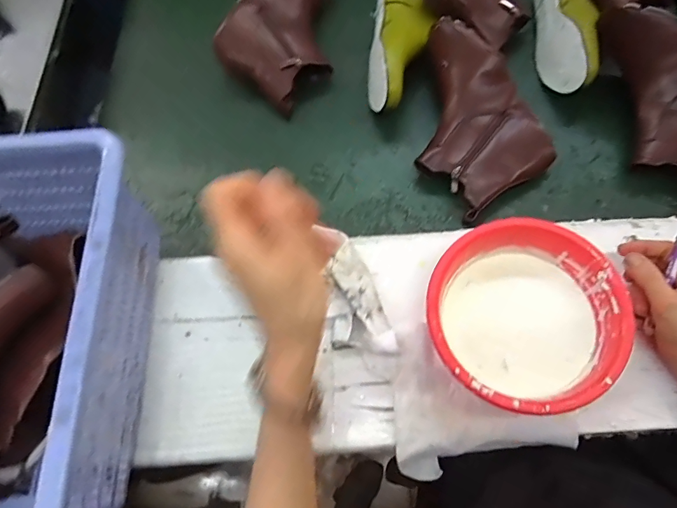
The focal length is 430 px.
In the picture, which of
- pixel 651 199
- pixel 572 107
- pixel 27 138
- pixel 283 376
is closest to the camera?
pixel 283 376

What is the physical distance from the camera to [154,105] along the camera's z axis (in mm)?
823

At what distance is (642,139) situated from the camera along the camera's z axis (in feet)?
1.750

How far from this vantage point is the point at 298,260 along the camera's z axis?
0.303m

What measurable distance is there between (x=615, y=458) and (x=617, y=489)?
1.20 inches

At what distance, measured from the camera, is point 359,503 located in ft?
3.488

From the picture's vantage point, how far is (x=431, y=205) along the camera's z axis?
57.7 cm

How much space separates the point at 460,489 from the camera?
0.448 metres

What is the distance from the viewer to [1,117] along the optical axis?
26.58 inches

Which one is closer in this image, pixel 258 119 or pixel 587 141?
pixel 587 141

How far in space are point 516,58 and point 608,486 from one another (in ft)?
1.991

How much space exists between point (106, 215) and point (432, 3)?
0.554m

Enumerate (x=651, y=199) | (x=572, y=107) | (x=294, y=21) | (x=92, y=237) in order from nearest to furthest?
(x=92, y=237), (x=651, y=199), (x=572, y=107), (x=294, y=21)

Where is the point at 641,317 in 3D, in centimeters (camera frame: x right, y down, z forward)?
(33.2, 7.0, 43.4)

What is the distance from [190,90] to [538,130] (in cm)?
58.6

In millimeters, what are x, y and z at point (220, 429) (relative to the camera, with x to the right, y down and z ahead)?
(-125, 189, 461)

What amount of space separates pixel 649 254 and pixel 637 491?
0.825 feet

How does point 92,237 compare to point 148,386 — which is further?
point 148,386

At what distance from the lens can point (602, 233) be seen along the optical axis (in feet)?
1.630

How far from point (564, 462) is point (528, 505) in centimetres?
6.1

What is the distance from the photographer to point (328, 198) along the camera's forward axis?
0.609 meters

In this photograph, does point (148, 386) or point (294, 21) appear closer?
point (148, 386)

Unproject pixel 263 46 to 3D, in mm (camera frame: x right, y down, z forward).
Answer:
(-110, -310, 682)
